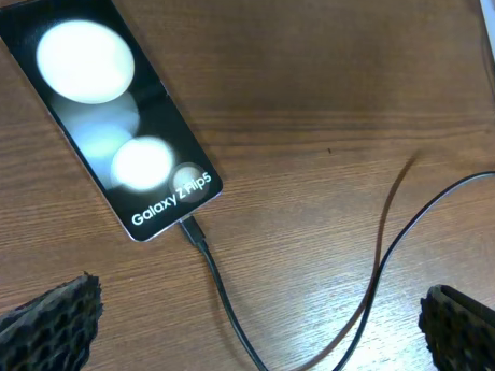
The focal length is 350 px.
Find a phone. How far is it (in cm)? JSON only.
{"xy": [66, 33], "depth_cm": 22.0}
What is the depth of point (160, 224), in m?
0.23
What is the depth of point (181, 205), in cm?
23.5
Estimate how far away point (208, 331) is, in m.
0.24
